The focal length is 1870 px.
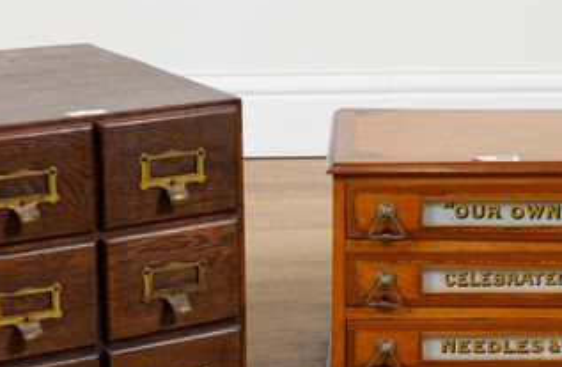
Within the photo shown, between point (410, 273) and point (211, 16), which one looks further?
point (211, 16)

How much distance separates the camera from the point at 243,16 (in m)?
4.89

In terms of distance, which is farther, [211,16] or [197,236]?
[211,16]

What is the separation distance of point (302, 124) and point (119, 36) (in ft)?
1.74

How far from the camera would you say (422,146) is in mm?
2985

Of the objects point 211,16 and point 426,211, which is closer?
point 426,211

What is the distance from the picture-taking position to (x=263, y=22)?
4.89 m

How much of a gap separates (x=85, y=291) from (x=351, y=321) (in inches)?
18.1

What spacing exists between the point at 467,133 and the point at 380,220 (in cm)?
27

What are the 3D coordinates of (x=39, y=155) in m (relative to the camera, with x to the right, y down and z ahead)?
(-0.34, -0.04, 2.62)

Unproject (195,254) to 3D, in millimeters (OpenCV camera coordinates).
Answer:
(-128, 107, 2812)

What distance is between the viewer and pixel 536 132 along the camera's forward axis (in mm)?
3075

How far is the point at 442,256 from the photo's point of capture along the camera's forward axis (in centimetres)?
291

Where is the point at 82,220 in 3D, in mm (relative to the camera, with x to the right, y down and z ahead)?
(-286, 54, 2690)

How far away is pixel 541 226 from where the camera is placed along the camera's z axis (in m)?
2.90

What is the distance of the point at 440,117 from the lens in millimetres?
3197

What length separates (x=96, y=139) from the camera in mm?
2669

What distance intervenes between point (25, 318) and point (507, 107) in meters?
2.44

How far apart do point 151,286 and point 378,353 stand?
0.40 m

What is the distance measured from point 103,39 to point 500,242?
85.9 inches

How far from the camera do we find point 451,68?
16.1 ft
